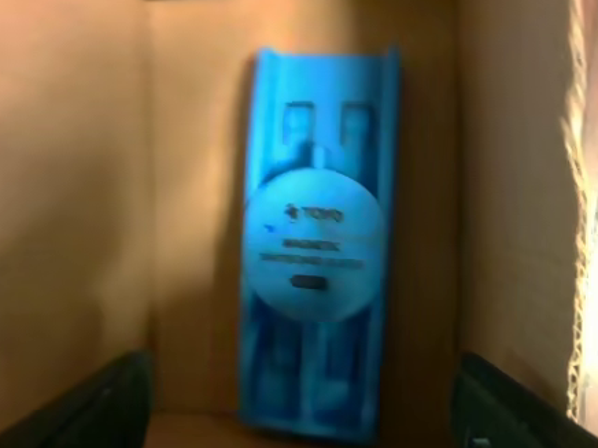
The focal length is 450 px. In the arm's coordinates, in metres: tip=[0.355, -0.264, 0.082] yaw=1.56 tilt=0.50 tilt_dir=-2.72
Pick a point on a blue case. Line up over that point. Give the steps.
Blue case: at (317, 245)
Going straight down, the gripper lands at: (332, 315)
Error right in the image ≈ -0.005 m
Error up in the image ≈ 0.024 m
Image right, in the arm's axes = (cos(yaw), sin(yaw)) = (cos(1.56), sin(1.56)) = (0.011, 1.000)
Image up, in the arm's axes = (-sin(yaw), cos(yaw)) = (-1.000, 0.011)
Move = error right × image right + error up × image up = -0.005 × (0.011, 1.000) + 0.024 × (-1.000, 0.011) = (-0.024, -0.005) m
Goal = tip + move = (0.355, -0.264) + (-0.024, -0.005) = (0.331, -0.269) m
Distance to move = √((-0.024)² + (-0.005)²) = 0.025 m
Lined up before the move (within 0.02 m)? 0.025 ≥ 0.02, so no
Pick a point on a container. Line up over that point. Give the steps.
Container: at (32, 177)
Going straight down, the gripper lands at: (332, 315)
Error right in the image ≈ -0.086 m
Error up in the image ≈ 0.046 m
Image right, in the arm's axes = (cos(yaw), sin(yaw)) = (cos(1.56), sin(1.56)) = (0.011, 1.000)
Image up, in the arm's axes = (-sin(yaw), cos(yaw)) = (-1.000, 0.011)
Move = error right × image right + error up × image up = -0.086 × (0.011, 1.000) + 0.046 × (-1.000, 0.011) = (-0.047, -0.085) m
Goal = tip + move = (0.355, -0.264) + (-0.047, -0.085) = (0.308, -0.349) m
Distance to move = √((-0.047)² + (-0.085)²) = 0.097 m
Lined up before the move (within 0.02 m)? 0.097 ≥ 0.02, so no
